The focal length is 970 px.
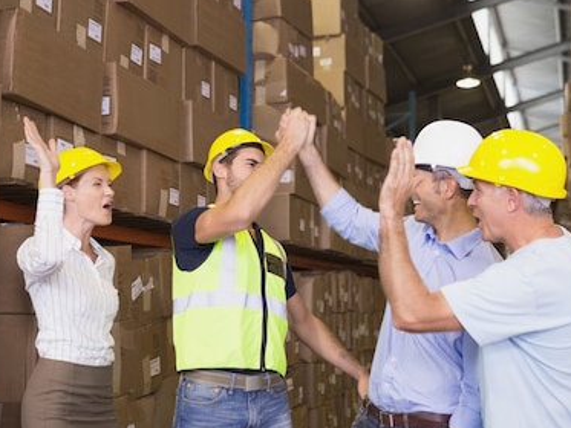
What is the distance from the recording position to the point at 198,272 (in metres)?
3.15

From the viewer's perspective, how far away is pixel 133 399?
13.7ft

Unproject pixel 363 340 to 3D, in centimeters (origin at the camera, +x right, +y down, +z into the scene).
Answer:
(71, 115, 881)

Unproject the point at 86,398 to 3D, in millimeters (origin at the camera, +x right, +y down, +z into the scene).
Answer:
(-617, 572, 3021)

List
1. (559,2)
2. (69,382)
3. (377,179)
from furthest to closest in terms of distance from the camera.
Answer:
1. (559,2)
2. (377,179)
3. (69,382)

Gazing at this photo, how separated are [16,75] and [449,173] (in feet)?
5.14

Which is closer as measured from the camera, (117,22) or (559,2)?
(117,22)

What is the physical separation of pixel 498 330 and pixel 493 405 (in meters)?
0.20

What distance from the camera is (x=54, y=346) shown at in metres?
2.98

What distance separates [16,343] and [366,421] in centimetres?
134

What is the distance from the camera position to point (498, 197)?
242 centimetres

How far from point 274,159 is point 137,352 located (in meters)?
1.49

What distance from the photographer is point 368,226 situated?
3113mm

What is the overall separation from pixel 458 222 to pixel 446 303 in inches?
23.3

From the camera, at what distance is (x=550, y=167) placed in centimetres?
241

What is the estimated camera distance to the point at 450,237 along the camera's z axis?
9.32 feet

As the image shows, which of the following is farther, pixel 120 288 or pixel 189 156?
pixel 189 156

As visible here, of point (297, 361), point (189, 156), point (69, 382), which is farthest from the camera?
point (297, 361)

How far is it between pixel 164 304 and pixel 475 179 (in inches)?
91.9

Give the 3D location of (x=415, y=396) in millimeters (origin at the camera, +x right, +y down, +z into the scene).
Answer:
(360, 506, 2667)

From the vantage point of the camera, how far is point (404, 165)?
2.47 m

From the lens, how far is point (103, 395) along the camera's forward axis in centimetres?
311

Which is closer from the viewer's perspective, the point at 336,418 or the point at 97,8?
the point at 97,8
